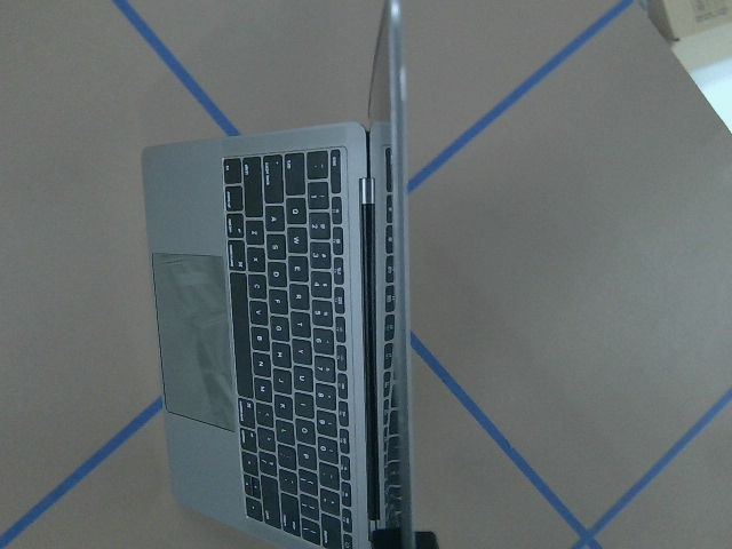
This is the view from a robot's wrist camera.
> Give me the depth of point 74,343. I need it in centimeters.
~44.9 cm.
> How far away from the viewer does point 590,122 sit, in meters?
~0.517 m.
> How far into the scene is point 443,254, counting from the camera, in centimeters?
~49.6 cm.
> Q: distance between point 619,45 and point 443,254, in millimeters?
~271 mm.
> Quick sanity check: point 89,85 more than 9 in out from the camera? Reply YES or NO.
YES.
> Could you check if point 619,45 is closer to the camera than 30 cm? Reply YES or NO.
NO.
